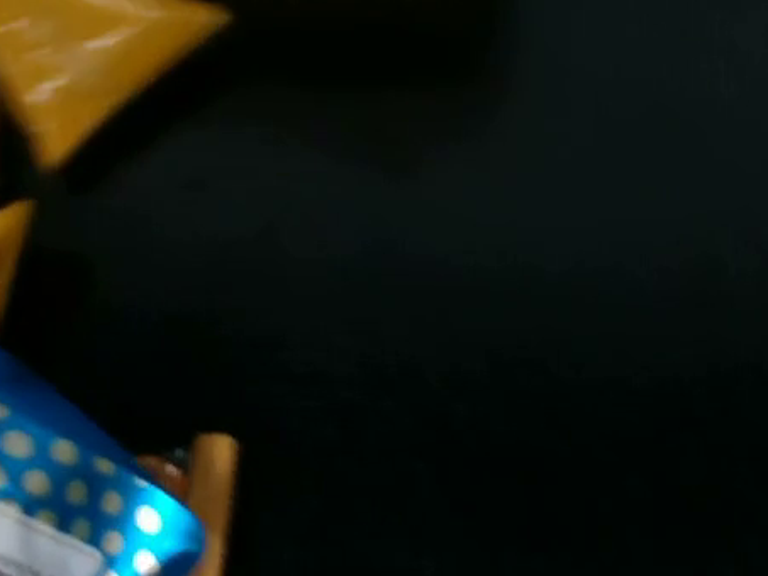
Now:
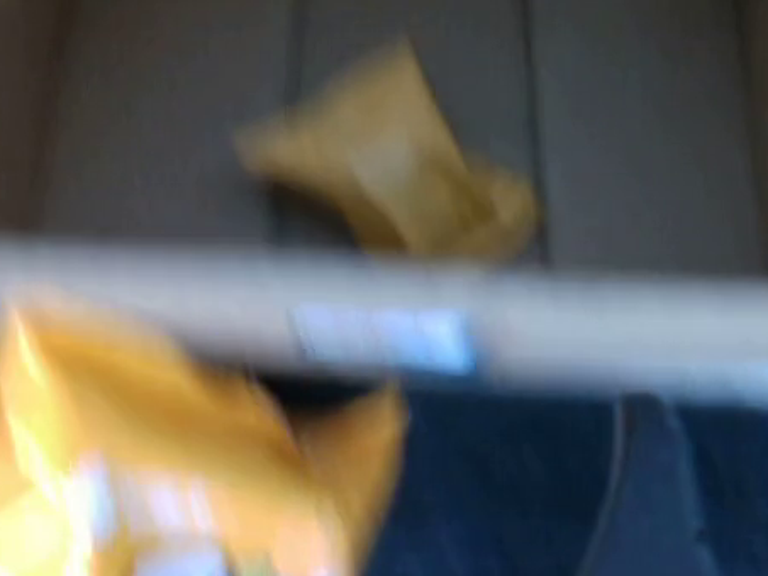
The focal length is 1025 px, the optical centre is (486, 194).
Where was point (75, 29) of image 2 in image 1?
out of view
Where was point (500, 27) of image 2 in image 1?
out of view
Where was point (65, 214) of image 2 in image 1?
out of view
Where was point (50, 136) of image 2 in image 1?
out of view
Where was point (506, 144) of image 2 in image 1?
out of view
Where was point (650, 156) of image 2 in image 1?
out of view
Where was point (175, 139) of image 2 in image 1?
out of view
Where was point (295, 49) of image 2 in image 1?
out of view
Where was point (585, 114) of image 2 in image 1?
out of view
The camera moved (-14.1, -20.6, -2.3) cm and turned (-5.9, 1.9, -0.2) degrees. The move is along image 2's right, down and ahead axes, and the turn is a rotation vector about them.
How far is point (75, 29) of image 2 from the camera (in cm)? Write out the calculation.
Same point in image 1: out of view, so can't triangulate
Depth: about 39.3 cm
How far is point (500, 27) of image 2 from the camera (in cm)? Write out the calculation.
Same point in image 1: out of view, so can't triangulate
Depth: about 40.7 cm
